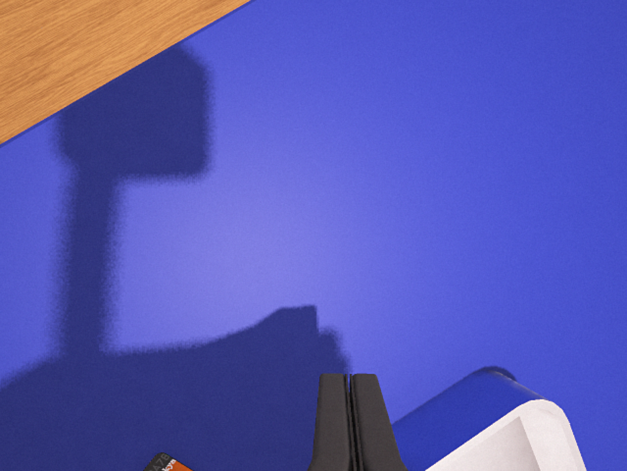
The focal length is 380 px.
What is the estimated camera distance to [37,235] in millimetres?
152

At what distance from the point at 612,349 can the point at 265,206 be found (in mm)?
228

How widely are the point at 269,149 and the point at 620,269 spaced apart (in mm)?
221

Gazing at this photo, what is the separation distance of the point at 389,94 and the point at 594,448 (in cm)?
24.5

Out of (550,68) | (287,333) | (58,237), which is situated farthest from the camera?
(550,68)

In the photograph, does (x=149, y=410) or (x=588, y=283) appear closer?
(x=149, y=410)

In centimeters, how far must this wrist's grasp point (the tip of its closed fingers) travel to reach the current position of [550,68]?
20.4

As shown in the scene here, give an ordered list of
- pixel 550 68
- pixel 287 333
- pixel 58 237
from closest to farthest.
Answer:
pixel 58 237 < pixel 287 333 < pixel 550 68

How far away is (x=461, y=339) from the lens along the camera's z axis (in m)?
0.206

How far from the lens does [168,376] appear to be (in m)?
0.168

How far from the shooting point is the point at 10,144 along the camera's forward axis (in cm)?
14.8

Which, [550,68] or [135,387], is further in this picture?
[550,68]

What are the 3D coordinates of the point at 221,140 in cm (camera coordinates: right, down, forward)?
(-4.0, -4.1, 16.8)

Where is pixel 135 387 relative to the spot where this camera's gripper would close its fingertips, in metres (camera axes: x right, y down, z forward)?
(-0.087, 0.013, 0.040)

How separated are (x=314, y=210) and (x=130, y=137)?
84mm

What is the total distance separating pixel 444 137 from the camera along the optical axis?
0.643 ft

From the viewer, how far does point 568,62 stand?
0.213 metres

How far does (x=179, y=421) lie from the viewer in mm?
170

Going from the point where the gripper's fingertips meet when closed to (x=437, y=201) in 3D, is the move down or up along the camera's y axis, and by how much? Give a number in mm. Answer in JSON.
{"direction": "up", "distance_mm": 69}

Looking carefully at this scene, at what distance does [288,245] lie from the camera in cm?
17.8

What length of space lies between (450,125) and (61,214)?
0.597ft

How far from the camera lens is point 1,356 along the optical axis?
15.1 cm

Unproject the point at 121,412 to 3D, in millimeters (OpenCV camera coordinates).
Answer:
(-82, 75, 164)

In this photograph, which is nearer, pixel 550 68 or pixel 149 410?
pixel 149 410

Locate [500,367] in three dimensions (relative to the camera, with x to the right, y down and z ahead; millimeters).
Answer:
(104, 73, 213)

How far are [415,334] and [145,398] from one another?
5.15 inches

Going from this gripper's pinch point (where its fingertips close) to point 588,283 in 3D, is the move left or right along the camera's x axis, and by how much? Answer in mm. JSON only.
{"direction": "right", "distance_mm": 150}
